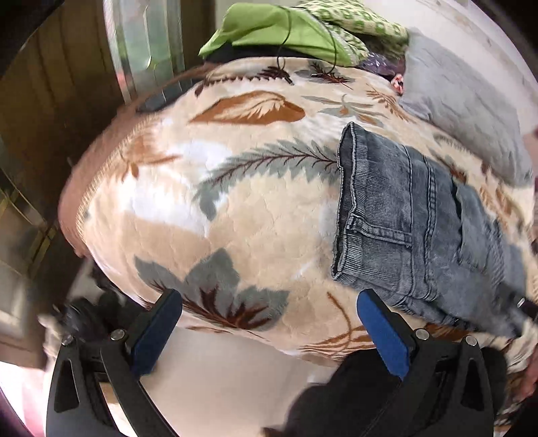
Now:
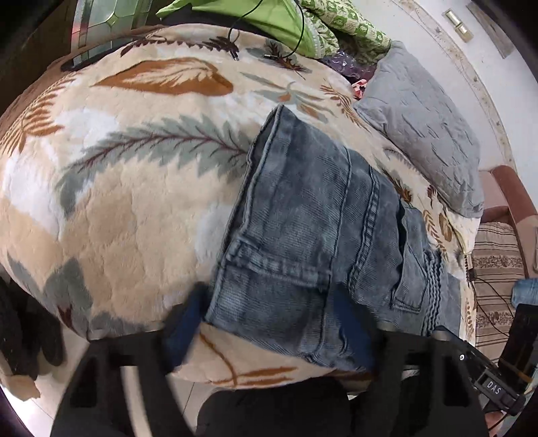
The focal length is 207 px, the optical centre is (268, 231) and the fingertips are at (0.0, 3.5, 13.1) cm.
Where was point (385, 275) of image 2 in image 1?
[450, 237]
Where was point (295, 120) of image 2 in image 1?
[364, 132]
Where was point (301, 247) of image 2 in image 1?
[390, 218]
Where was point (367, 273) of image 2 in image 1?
[437, 236]
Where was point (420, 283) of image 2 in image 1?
[482, 247]
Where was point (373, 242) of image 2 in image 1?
[437, 212]
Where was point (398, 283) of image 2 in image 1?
[461, 243]
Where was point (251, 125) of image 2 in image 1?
[330, 140]
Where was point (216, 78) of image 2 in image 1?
[288, 105]
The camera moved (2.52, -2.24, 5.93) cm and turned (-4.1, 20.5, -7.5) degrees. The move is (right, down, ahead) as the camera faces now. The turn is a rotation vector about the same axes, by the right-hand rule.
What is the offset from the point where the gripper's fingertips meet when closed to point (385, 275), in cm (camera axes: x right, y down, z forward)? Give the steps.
Match in image 1: (450, 237)
Lens distortion: too large to triangulate
Estimated depth ≈ 14.8 cm
Right of the camera ≈ 9.7 cm
Down from the camera ≈ 3.6 cm
From the fingertips = (right, down, depth) − fingertips = (9.7, 3.6, 14.8) − (0.0, 3.5, 13.1) = (9.7, 0.1, 1.7) cm
Is that point where the fingertips would close? no
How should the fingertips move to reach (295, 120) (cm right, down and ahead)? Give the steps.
Match in image 1: (364, 132)
Lens distortion: too large to triangulate
Estimated depth ≈ 13.9 cm
Right of the camera ≈ 2.0 cm
Down from the camera ≈ -8.4 cm
From the fingertips = (right, down, depth) − fingertips = (2.0, -8.4, 13.9) − (0.0, 3.5, 13.1) = (2.0, -11.9, 0.8) cm
Is that point where the fingertips would close? no
